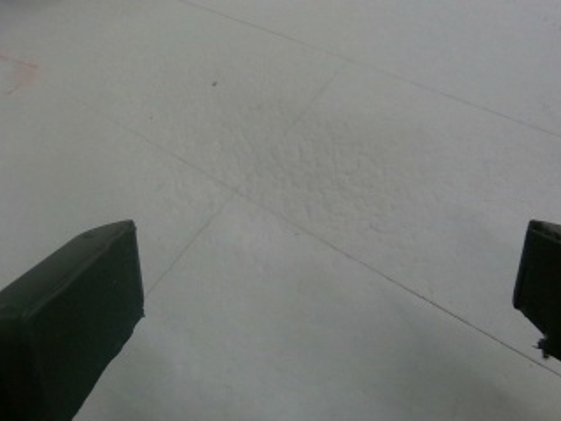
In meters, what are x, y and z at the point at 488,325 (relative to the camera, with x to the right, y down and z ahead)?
(0.070, 0.039, 0.126)

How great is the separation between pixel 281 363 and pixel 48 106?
0.587ft

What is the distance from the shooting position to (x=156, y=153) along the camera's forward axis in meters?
0.179

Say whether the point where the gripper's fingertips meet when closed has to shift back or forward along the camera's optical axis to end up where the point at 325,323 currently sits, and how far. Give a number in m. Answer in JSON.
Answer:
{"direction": "forward", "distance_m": 0.020}

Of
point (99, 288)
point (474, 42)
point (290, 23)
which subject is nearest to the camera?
point (99, 288)

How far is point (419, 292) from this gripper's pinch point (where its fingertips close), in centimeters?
4.9

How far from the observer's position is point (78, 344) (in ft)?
0.219

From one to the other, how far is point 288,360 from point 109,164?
0.120m

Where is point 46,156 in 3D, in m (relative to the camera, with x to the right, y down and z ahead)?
(-0.112, -0.026, 0.186)

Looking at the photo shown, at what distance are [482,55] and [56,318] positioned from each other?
0.208m

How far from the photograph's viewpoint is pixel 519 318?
0.125 m

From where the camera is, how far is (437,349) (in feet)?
0.406

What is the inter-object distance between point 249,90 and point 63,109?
3.85 inches

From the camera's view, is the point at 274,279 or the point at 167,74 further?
the point at 167,74

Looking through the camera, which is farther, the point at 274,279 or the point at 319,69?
the point at 319,69

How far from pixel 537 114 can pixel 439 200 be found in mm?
65

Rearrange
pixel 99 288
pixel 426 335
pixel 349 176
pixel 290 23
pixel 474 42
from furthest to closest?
pixel 290 23
pixel 474 42
pixel 349 176
pixel 426 335
pixel 99 288

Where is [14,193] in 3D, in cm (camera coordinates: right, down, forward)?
(-12.1, -0.8, 17.7)

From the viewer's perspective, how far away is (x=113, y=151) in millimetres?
182

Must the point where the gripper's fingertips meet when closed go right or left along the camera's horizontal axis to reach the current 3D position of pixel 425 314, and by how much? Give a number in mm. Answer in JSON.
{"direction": "right", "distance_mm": 38}

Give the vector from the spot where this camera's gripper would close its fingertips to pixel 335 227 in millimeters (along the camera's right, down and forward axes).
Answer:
(9, 0, 38)

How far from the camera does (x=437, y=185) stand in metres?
0.153

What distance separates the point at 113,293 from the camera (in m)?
0.078

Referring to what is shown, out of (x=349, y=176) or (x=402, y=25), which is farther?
(x=402, y=25)

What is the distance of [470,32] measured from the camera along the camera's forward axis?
19.5cm

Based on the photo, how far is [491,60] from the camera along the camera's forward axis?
18.3cm

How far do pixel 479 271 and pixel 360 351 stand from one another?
5.2 cm
